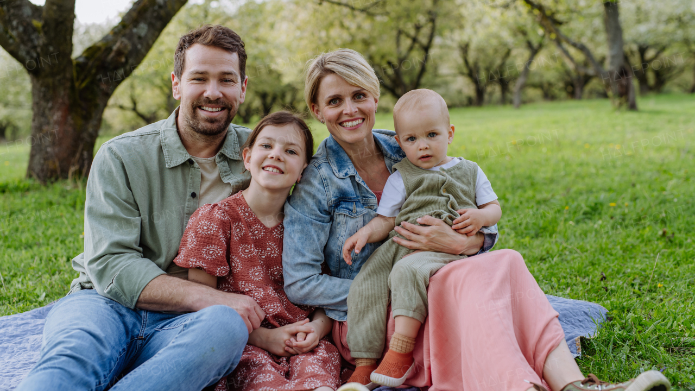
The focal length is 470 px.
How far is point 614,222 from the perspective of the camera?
4664mm

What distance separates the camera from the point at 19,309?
3.37 m

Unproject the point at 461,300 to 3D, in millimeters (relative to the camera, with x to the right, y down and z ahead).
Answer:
(523, 481, 2137)

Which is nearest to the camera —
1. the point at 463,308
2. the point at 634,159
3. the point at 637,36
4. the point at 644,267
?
the point at 463,308

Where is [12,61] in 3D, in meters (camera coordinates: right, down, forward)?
(-15.29, -6.13, 21.28)

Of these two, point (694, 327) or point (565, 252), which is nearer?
point (694, 327)

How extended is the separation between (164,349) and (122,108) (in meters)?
25.3

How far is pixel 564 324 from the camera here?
2.86m

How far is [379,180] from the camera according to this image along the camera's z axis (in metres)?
2.87

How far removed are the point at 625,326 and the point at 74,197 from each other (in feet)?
19.7

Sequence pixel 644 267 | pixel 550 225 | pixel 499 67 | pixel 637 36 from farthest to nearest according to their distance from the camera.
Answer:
pixel 499 67, pixel 637 36, pixel 550 225, pixel 644 267

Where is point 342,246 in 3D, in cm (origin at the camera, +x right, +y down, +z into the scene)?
(-3, 28, 262)

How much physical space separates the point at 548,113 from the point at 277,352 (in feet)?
55.2

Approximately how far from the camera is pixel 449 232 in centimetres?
246

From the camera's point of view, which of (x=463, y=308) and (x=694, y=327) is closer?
(x=463, y=308)

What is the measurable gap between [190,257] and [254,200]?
0.45m

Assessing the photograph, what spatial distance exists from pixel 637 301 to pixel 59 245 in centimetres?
491

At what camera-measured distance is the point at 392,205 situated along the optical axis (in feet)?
8.61

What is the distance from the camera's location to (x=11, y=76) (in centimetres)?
2331

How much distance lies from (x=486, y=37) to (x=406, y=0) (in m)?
9.55

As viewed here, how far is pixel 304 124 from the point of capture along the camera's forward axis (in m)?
2.71

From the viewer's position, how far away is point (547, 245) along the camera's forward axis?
420 centimetres

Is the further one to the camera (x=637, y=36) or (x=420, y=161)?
(x=637, y=36)
